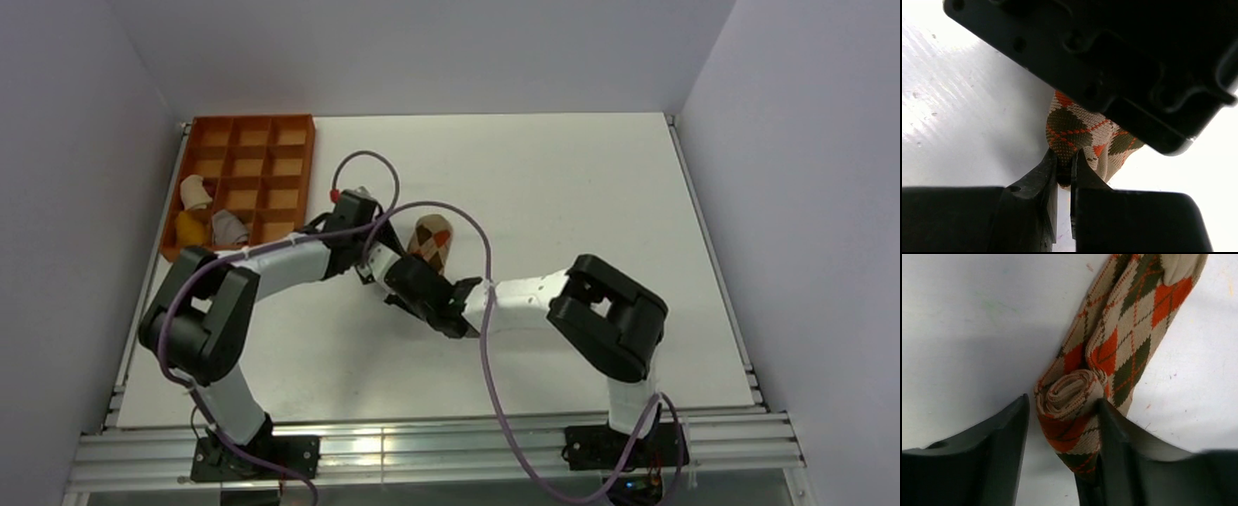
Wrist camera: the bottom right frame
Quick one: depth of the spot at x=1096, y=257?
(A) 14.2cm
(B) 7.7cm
(A)
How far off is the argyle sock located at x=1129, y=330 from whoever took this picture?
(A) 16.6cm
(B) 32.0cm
(A)
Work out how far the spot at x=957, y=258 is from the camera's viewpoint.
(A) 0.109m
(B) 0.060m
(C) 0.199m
(A)
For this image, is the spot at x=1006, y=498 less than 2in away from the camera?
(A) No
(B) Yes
(A)
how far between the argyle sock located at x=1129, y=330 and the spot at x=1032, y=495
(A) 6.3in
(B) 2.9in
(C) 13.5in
(A)
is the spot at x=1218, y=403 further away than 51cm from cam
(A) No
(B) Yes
(A)
